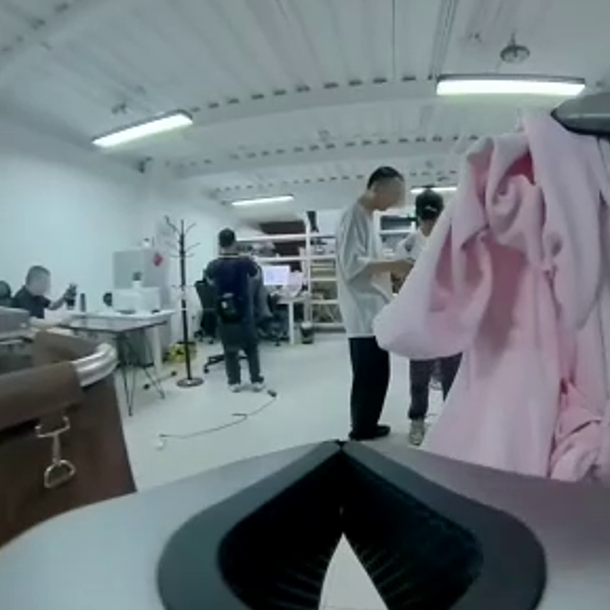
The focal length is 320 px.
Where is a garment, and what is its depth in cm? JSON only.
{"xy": [364, 294], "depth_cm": 174.5}
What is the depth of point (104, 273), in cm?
347.8
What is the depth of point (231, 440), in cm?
199.0
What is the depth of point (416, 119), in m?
3.517
